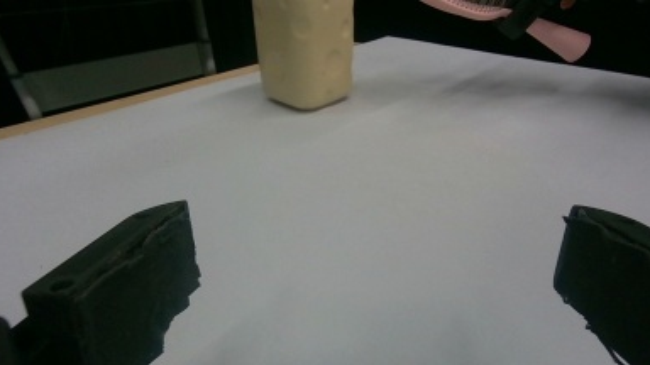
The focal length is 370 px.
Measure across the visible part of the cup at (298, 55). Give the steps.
Physical span ~ 10.0 cm
Edge pixels: (258, 55), (352, 55)
Span in the image = 352 - 258 = 94 px
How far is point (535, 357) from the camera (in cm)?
16.0
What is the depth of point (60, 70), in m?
1.46
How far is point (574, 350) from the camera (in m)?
0.16
